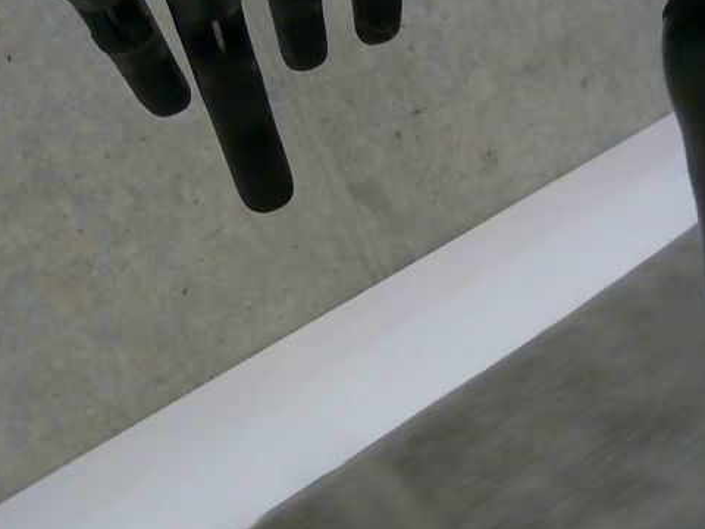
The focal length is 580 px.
Camera distance of pixel (577, 25), in cm? Number only.
Answer:
79.9
What is the Euclidean distance between pixel (642, 50) and pixel (385, 65), in cm? Number only.
Answer:
43.9
How far is pixel (350, 187) from me, looking through this camera, in cm? Number only.
Answer:
69.4
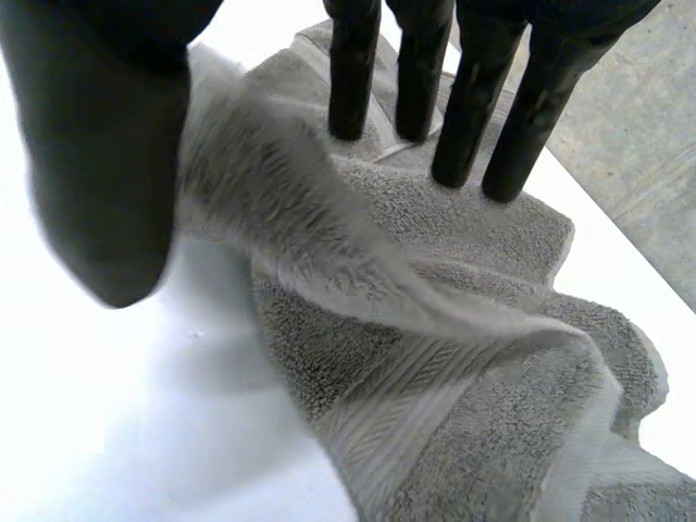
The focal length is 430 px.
Camera distance of pixel (619, 278), in cm? Number only.
Answer:
46.7
What is the Euclidean distance between pixel (585, 190) and pixel (619, 278), in cm? Number only.
Answer:
19.1
How far is pixel (650, 308) from me, looking through this camera, in cm? Number only.
Answer:
45.8
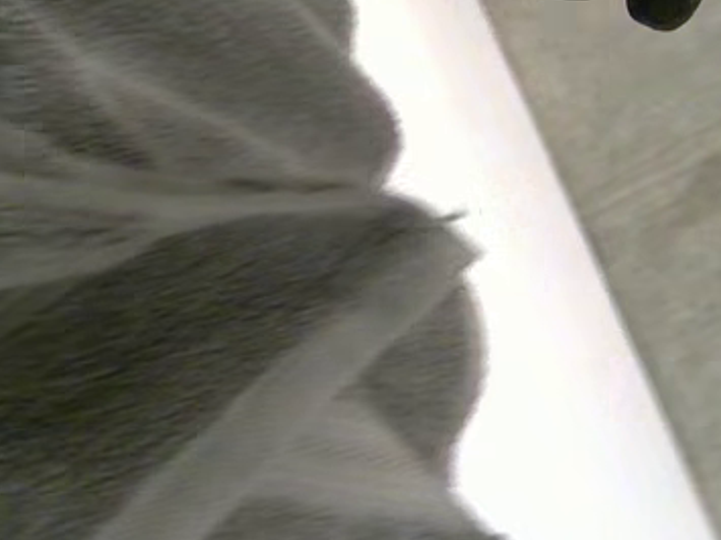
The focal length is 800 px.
Camera distance of pixel (535, 15), in cm? Number only.
Answer:
73.6
What is the Euclidean distance between pixel (618, 268) and pixel (563, 273), in cm? Number only.
Answer:
8.2
How far is pixel (563, 273) from me, looking through this camera, in cm? Number only.
Answer:
60.5
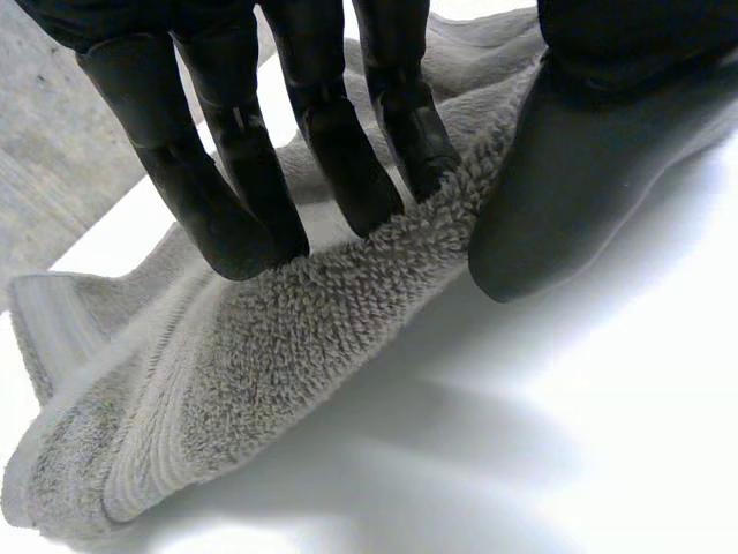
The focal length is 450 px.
Camera distance of pixel (5, 431), in cm? Number only.
Answer:
33.7
What is the Euclidean distance between pixel (97, 137) and pixel (106, 267), in cm? Number only.
Answer:
21.4
How far is pixel (88, 100) from me, looking through this camera, in cm? Number only.
Answer:
56.0
